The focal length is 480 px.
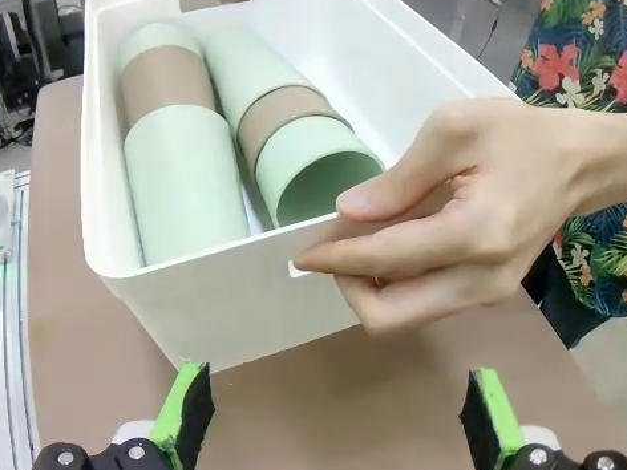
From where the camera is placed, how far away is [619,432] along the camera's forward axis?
1.433 ft

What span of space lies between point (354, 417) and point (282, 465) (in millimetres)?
88

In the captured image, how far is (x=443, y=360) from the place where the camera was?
505 millimetres

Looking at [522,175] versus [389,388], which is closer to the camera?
[522,175]

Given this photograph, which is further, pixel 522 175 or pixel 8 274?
pixel 8 274

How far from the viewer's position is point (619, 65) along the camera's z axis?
16.43 inches

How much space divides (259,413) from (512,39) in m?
3.47

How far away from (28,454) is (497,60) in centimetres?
317.7

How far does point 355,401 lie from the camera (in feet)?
1.55

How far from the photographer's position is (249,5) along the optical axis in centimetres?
47.3

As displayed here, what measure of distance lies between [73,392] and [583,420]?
57.0cm

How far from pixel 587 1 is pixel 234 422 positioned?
23.69 inches

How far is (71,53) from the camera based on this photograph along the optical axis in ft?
8.06

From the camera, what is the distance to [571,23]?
0.47 metres

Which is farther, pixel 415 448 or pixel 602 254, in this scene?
pixel 602 254

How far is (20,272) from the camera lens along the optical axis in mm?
724

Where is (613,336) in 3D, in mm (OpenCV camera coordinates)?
(1133, 387, 1526)

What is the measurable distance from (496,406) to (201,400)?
0.08 meters

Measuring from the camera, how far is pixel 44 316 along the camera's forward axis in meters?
0.52

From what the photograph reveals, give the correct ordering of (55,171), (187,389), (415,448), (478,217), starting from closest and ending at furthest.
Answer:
1. (187,389)
2. (478,217)
3. (415,448)
4. (55,171)

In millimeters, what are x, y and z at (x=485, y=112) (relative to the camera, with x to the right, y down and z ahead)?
(73, -52, 189)

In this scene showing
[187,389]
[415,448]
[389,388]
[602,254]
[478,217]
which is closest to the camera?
[187,389]

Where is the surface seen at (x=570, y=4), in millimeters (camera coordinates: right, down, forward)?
(308, -273, 463)
